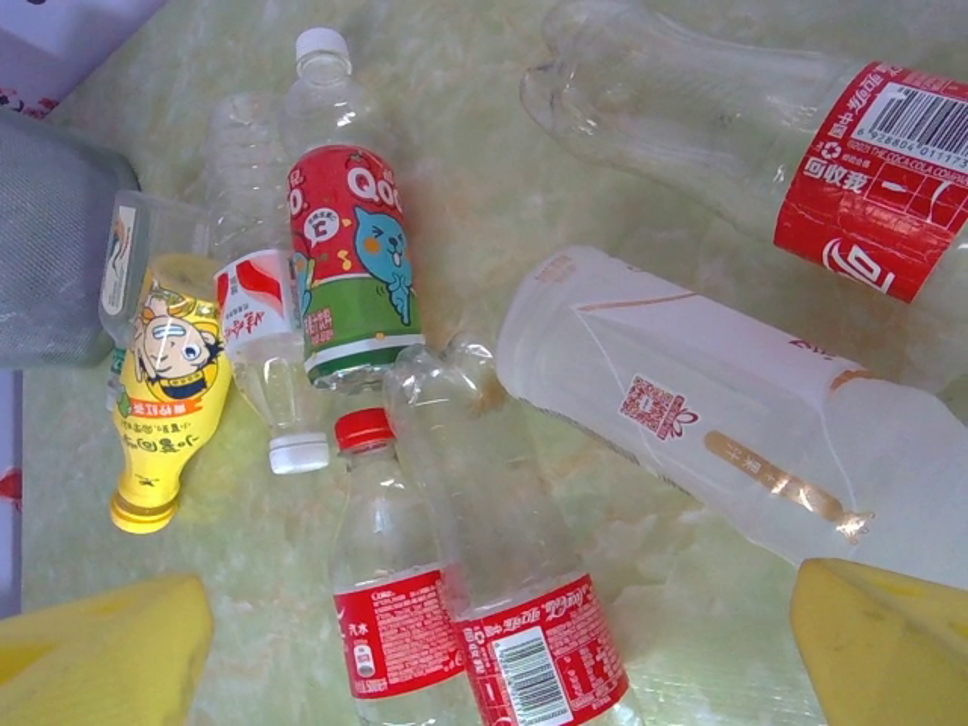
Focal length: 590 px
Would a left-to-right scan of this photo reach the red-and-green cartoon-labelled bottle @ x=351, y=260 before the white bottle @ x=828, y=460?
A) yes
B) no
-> A) yes
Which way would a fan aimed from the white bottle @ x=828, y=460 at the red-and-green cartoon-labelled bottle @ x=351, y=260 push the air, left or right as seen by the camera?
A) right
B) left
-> B) left
